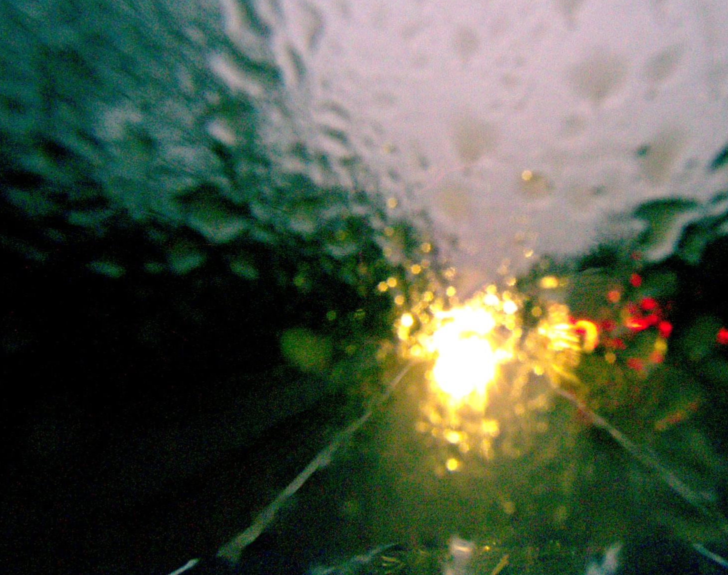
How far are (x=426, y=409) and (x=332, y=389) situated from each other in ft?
13.0

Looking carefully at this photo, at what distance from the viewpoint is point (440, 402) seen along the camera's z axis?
26.5ft

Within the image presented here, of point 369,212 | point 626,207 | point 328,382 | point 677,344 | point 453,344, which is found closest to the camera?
point 677,344

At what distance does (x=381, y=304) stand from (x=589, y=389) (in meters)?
48.0

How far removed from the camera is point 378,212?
154 ft

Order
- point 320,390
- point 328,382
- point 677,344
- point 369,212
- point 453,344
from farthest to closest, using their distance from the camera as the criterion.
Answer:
point 369,212 → point 453,344 → point 328,382 → point 320,390 → point 677,344

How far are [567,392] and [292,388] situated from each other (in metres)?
6.79

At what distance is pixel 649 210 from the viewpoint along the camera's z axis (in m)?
34.9

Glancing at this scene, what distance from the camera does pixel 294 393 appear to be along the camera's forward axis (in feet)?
36.8

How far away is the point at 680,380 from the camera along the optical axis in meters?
9.16

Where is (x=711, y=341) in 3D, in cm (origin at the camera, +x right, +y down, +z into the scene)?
(1730, 264, 1975)

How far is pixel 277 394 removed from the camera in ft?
37.0

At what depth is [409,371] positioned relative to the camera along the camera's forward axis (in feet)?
41.2

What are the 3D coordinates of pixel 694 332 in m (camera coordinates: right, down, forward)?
(17.72, 2.35, 21.55)

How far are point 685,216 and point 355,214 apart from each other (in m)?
31.2

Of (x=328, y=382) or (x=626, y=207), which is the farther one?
(x=626, y=207)

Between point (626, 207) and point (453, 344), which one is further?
point (626, 207)

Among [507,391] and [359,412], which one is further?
[507,391]

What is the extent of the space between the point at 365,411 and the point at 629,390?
536 centimetres

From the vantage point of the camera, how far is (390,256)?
5044 centimetres

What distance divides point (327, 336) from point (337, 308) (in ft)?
13.4

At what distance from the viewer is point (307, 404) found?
9.63 meters

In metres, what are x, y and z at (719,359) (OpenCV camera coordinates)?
(15.49, 3.13, 17.21)
